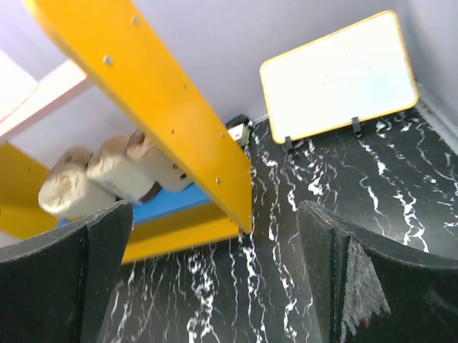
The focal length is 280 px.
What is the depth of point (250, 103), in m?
0.796
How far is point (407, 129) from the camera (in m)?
0.536
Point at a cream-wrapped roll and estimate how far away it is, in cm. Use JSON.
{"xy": [144, 151], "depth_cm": 46.3}
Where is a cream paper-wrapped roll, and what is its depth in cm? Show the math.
Pixel: (111, 169)
Edges: (102, 145), (136, 203)
Size in the image = √((136 - 102)² + (203 - 145)²) = 67 px
Real size ≈ 13.0 cm
Depth = focal length · real size / size in the image = 280 · 13.0 / 67 = 54.3 cm
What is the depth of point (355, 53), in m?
0.587
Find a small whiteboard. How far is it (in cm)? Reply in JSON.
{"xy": [352, 73], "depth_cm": 58.9}
